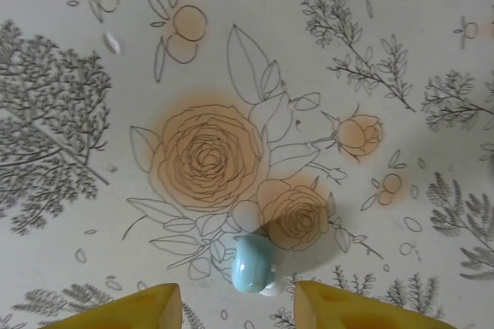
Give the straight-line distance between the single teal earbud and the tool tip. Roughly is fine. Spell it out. twenty-three millimetres
